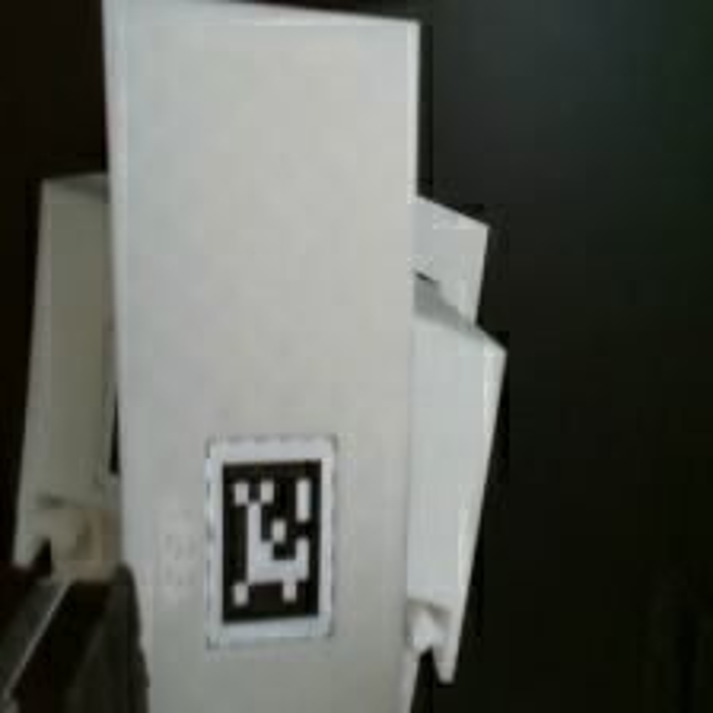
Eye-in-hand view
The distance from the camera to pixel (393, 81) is 3.8 inches.
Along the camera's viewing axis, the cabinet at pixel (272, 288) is 3.8 inches out.
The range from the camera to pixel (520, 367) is 11.4 inches.
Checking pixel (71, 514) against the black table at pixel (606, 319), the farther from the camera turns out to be the black table at pixel (606, 319).
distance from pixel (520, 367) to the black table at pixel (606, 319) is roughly 2.1 inches
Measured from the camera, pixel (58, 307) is 4.9 inches away.
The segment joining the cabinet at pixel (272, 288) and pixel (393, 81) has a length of 1.3 inches.
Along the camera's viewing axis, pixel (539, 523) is 11.9 inches out.
